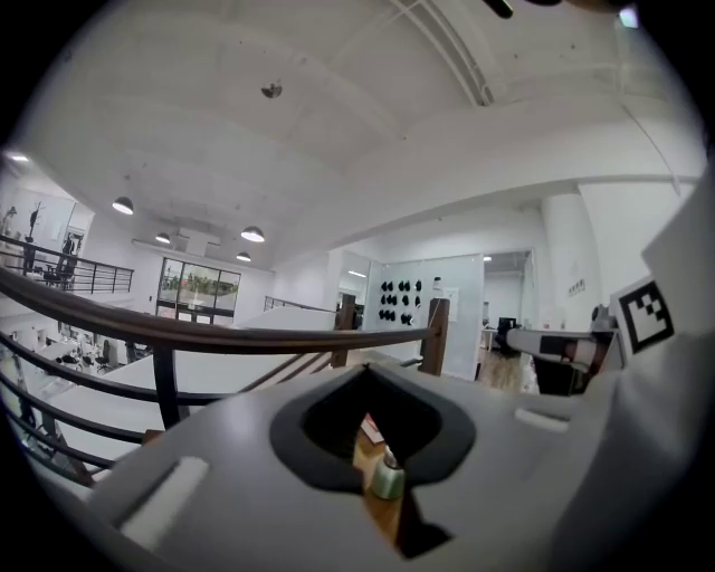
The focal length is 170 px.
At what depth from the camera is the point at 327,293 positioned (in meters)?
3.148

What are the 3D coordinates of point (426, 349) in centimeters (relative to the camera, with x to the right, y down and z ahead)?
(52.0, 50.8, 121.7)

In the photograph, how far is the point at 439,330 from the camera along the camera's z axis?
133.8 cm

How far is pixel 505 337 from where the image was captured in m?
3.974

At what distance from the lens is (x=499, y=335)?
13.491 feet

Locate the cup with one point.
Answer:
[388,475]

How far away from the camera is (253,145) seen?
1.971 metres

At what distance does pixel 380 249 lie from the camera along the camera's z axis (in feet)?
13.792

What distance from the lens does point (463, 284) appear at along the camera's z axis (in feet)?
9.596

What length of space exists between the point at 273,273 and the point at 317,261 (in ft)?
7.603

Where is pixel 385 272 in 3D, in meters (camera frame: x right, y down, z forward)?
(0.698, -0.330, 4.424)

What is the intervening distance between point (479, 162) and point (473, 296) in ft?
7.565

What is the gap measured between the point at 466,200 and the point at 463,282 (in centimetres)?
209.2

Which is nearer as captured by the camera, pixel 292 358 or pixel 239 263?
pixel 292 358

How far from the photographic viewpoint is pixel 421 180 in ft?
5.268

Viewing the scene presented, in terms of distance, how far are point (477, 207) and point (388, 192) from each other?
42.51 inches

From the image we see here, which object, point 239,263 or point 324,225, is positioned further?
point 239,263

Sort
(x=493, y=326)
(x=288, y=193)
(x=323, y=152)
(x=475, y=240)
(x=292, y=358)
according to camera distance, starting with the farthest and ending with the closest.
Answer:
(x=493, y=326)
(x=288, y=193)
(x=475, y=240)
(x=323, y=152)
(x=292, y=358)
